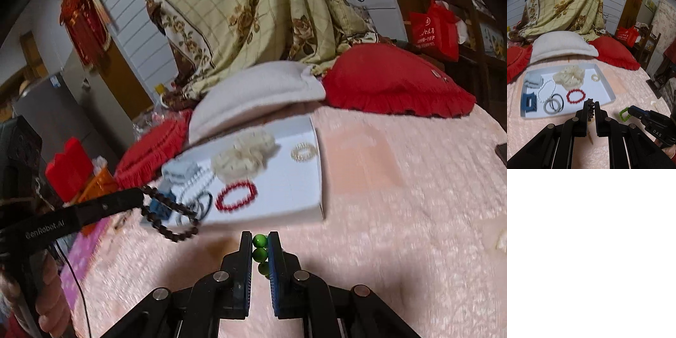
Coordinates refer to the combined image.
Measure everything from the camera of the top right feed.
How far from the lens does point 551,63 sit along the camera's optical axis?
36.8cm

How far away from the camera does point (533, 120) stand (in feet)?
0.606

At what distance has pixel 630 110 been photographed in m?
0.168

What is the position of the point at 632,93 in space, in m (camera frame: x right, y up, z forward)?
(0.199, -0.043, 0.355)

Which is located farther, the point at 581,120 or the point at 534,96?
the point at 534,96

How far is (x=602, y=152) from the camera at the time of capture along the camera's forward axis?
175 millimetres

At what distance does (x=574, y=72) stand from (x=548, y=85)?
118mm

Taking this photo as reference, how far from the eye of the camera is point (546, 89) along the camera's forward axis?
26.7 cm

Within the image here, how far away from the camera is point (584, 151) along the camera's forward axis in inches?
6.64

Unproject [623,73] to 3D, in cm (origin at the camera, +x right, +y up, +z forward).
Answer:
(18.4, 6.3, 44.1)

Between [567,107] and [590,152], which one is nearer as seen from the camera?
[590,152]

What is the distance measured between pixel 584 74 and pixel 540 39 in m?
0.352

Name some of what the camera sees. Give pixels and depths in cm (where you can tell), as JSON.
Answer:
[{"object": "dark bead bracelet", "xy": [591, 111]}, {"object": "red bead bracelet", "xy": [575, 96]}, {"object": "green bead bracelet", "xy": [624, 114]}, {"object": "pink bed cover", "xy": [630, 83], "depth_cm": 40.3}]

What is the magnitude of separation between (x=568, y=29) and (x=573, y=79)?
2.436 ft

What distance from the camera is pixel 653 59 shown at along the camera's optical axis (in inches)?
46.33

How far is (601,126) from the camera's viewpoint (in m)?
0.070

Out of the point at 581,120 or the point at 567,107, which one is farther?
the point at 567,107

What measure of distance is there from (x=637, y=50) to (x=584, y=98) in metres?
1.100
